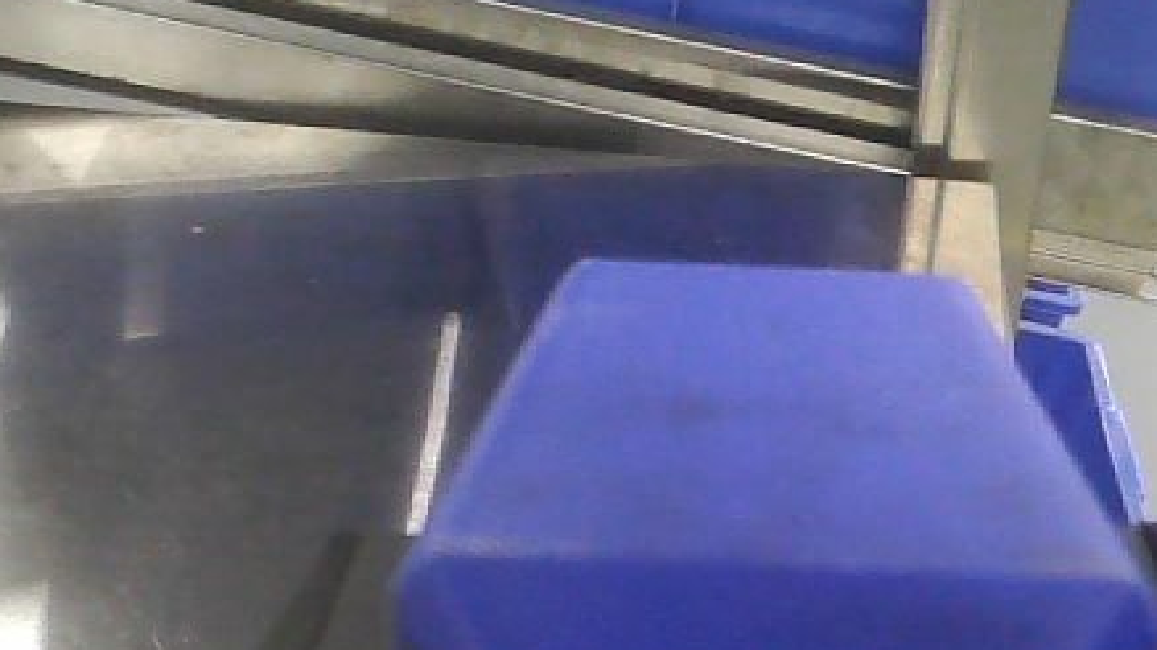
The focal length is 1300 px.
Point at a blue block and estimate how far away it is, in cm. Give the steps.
Pixel: (777, 609)
Edges: (400, 599), (1153, 599)
Apparent size = 1153 - 400 = 753 px
Real size ~ 4.2 cm
Depth = focal length * real size / apparent size = 1300 * 4.2 / 753 = 7.3 cm
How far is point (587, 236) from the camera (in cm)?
57.8
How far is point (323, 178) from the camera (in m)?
0.620
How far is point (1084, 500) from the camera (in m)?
0.082
